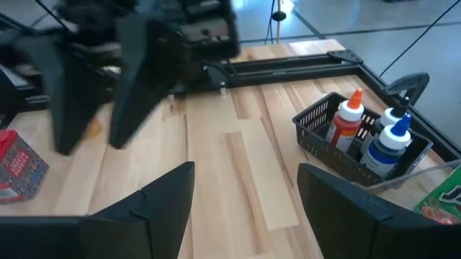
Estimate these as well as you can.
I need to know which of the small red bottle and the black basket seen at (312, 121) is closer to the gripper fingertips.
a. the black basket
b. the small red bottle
b. the small red bottle
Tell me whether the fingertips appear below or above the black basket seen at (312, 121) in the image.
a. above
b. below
b. below
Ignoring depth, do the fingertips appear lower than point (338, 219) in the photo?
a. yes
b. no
b. no
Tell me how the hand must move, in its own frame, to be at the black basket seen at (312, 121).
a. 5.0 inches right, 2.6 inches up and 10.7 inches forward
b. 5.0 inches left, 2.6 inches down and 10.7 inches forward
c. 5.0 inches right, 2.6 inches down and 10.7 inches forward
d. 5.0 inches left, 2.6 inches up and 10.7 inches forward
c. 5.0 inches right, 2.6 inches down and 10.7 inches forward
